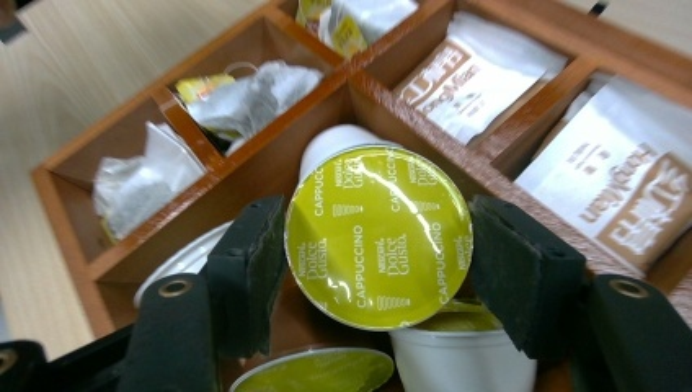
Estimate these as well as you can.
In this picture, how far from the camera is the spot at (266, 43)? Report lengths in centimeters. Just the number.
17.5
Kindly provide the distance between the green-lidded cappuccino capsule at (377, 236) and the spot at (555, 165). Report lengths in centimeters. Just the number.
7.4
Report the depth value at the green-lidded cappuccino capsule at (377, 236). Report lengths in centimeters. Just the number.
8.8
